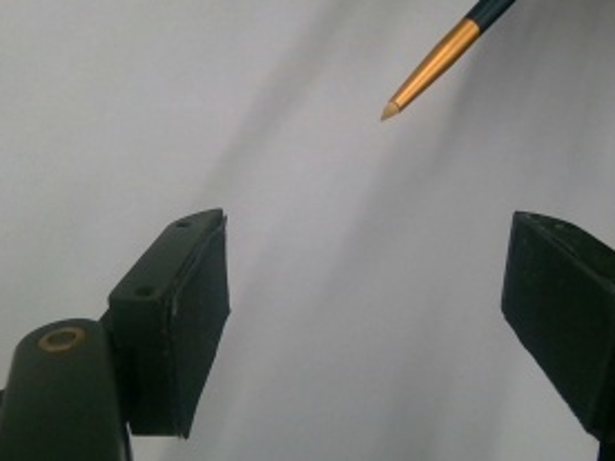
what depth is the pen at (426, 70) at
13.7 centimetres
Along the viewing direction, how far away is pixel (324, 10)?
21.8 centimetres
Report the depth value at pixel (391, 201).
20.0 centimetres
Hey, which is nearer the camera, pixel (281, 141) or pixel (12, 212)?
Pixel (12, 212)
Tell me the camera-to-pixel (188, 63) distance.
19.1 centimetres
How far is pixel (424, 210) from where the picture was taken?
20.3 centimetres
